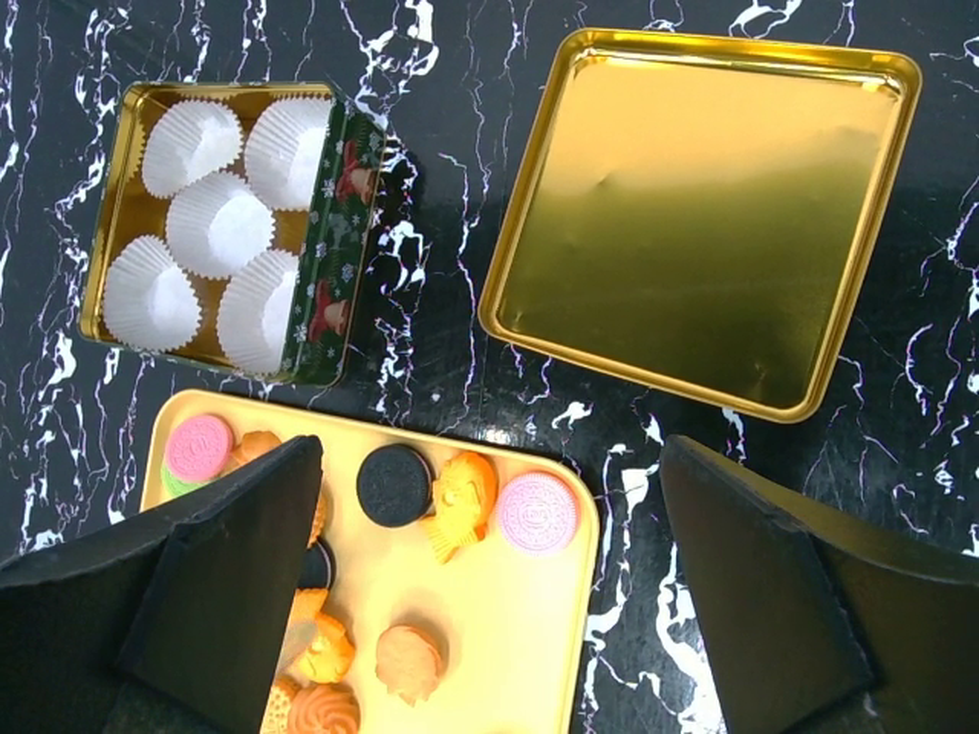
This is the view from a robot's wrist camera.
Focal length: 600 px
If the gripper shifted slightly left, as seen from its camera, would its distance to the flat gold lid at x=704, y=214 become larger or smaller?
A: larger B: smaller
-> A
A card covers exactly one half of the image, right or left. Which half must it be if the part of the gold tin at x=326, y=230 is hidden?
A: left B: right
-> A
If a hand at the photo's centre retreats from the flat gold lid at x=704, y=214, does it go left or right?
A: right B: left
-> B
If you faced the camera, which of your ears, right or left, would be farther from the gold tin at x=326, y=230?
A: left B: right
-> A
